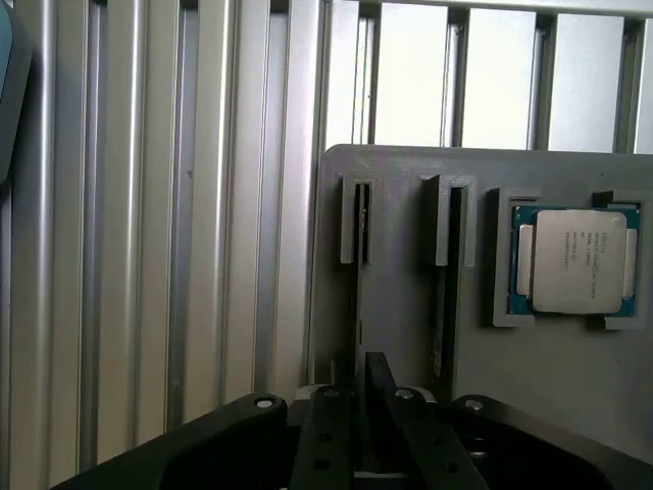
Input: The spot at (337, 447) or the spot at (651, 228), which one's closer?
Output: The spot at (337, 447)
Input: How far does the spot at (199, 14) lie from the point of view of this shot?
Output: Roughly 17.9 centimeters
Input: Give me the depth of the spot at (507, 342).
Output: Roughly 17.7 centimeters
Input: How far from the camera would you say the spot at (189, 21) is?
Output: Roughly 18.2 centimeters
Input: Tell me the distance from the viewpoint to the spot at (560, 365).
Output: Roughly 17.8 centimeters
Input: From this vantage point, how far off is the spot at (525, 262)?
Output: Roughly 16.3 centimeters
